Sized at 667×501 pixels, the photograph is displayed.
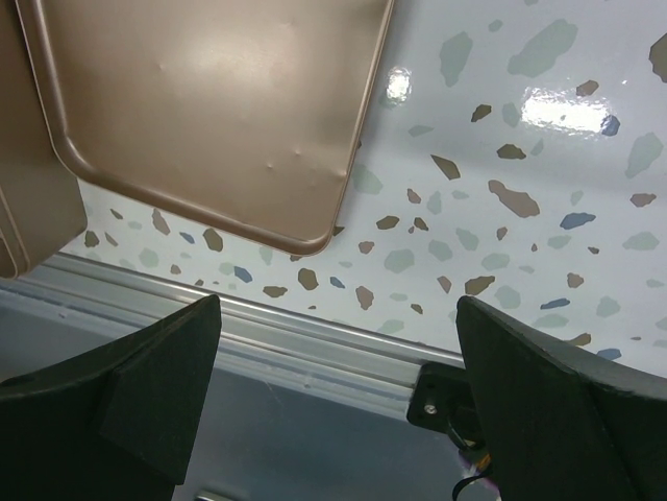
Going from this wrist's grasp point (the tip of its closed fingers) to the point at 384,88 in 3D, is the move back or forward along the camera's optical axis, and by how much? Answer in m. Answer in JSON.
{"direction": "forward", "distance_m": 0.048}

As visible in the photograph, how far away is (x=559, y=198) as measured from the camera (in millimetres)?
207

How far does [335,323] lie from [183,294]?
0.407 feet

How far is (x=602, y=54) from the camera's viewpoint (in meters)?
0.17

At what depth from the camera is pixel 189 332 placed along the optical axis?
118 mm

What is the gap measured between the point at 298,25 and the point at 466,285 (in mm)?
170

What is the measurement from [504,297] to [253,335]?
7.60 inches

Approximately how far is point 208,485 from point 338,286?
1.370 feet

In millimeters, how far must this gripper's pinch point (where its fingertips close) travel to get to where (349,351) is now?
173

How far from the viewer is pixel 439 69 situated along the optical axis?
7.34 inches

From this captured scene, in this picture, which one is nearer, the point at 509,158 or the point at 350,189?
the point at 509,158

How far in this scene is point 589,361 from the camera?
85 mm

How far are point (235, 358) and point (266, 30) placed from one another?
0.26 meters

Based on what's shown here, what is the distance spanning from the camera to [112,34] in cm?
21.4

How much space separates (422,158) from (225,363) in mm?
253

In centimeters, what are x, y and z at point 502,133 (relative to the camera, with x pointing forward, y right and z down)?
(19.6, 7.7, -5.9)

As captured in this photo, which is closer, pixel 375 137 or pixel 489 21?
pixel 489 21

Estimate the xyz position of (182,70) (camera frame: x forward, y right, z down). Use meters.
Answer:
(0.216, -0.084, -0.099)

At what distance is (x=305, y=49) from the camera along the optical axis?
19.5 cm

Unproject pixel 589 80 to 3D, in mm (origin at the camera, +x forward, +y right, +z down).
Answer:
(174, 106, -76)

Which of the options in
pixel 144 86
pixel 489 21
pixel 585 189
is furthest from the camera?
pixel 144 86

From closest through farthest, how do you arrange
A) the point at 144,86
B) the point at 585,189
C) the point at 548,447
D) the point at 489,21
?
1. the point at 548,447
2. the point at 489,21
3. the point at 585,189
4. the point at 144,86

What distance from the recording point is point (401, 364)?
30.8cm

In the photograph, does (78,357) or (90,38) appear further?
(90,38)

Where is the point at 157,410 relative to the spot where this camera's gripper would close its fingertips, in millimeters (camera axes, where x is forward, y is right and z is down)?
(-52, -43, 19)

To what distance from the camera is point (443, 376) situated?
294 millimetres

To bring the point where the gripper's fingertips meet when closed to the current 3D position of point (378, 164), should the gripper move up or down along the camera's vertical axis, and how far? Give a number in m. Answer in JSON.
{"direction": "up", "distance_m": 0.068}
